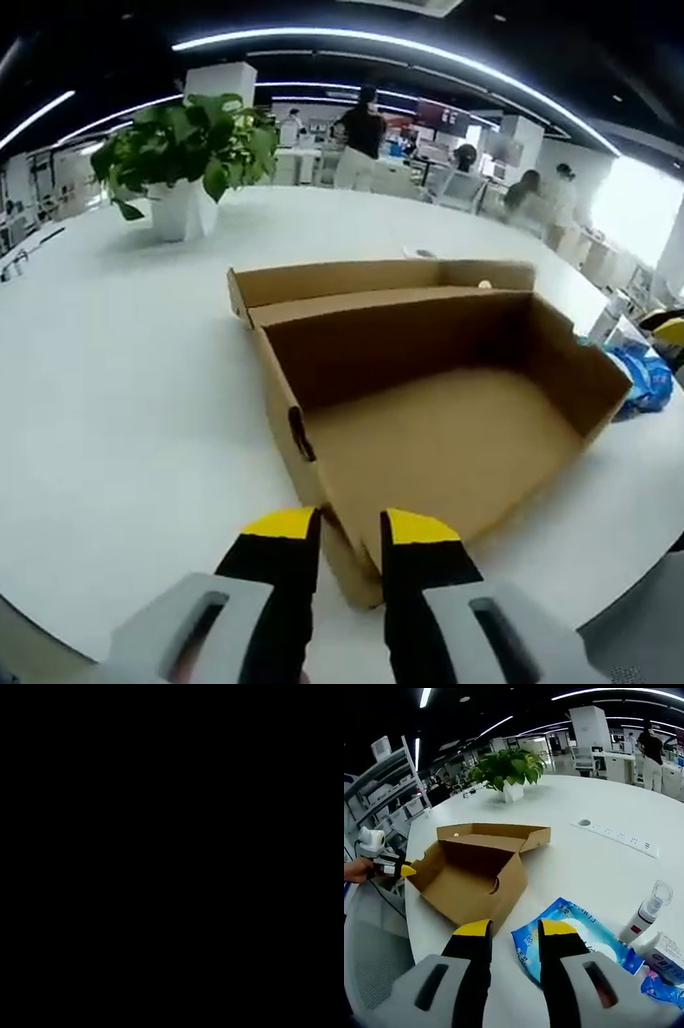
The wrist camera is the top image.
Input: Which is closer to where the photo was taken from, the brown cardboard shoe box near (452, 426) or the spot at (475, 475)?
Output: The spot at (475, 475)
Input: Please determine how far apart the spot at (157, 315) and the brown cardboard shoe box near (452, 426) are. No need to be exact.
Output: 34 centimeters
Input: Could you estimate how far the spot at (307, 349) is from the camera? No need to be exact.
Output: 20 centimeters
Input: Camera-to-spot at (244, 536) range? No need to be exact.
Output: 8 centimeters
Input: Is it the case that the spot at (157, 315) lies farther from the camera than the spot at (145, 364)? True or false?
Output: True
